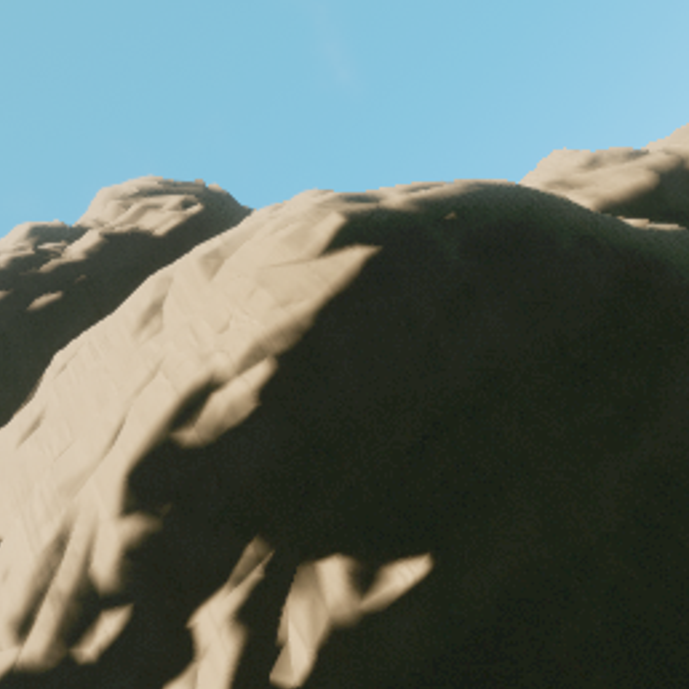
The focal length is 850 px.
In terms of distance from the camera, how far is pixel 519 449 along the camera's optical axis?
1289 inches

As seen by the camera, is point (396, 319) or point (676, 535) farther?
point (396, 319)

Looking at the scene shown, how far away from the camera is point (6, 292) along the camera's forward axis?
56.9 meters

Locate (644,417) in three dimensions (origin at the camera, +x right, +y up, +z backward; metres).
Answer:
(12.76, -3.02, -34.90)

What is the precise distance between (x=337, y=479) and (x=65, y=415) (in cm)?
1624

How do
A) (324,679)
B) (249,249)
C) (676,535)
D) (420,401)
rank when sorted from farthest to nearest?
1. (249,249)
2. (420,401)
3. (676,535)
4. (324,679)

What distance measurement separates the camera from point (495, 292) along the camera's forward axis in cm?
3858

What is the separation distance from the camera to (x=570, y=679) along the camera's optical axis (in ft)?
90.4

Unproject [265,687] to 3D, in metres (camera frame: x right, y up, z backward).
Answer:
(-2.23, -10.69, -28.46)

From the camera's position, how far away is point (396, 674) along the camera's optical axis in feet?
93.4

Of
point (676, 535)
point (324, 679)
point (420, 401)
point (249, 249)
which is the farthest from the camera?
point (249, 249)

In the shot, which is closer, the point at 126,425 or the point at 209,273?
the point at 126,425

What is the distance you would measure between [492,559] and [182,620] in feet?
35.1

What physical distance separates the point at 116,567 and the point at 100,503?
2355mm

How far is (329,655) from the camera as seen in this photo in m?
28.1

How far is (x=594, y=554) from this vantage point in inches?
1205

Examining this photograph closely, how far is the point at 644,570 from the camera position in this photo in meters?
30.0

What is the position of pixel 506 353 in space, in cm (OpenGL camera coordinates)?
(741, -33, -3773)

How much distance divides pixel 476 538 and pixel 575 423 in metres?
8.36

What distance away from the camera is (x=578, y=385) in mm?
35096

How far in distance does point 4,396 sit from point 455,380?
29.9 metres

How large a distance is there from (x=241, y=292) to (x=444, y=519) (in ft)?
42.9

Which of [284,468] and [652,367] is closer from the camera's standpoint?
[284,468]
